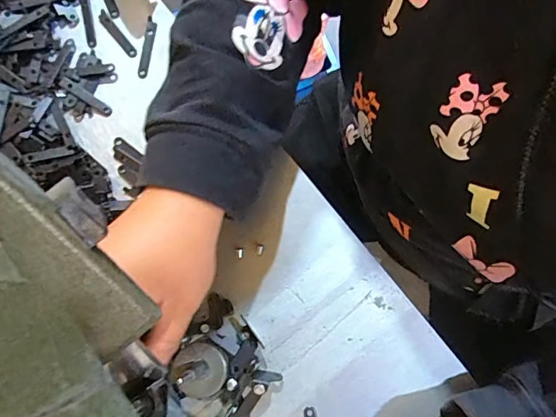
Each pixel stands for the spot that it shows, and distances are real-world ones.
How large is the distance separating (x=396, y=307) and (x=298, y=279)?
76 millimetres

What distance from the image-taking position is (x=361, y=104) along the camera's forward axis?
12.91 inches

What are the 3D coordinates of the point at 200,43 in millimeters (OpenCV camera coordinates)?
(-49, -104, 292)

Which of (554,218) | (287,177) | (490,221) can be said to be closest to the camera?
(554,218)

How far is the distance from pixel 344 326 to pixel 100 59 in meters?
0.300

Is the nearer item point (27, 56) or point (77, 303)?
point (77, 303)

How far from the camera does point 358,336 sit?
33.3cm

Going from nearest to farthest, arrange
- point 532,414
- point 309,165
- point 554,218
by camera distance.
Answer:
1. point 532,414
2. point 554,218
3. point 309,165

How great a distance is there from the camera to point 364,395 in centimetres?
32.4

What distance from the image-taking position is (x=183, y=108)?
0.282m

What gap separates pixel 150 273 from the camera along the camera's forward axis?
0.248 m

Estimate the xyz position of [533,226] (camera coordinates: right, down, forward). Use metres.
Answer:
(0.162, 0.012, 0.290)

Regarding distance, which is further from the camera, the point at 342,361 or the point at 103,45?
the point at 103,45

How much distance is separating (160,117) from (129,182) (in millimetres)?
97

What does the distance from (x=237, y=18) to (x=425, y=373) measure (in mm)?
275

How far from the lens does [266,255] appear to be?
1.150 feet

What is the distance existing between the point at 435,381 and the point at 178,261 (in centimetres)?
20.7

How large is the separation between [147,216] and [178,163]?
0.041m

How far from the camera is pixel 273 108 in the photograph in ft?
1.039

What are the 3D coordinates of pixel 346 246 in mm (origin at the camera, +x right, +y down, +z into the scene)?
(52, 30, 348)

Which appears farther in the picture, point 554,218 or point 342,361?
point 342,361

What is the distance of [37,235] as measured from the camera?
0.483 ft

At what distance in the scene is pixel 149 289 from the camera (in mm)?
248
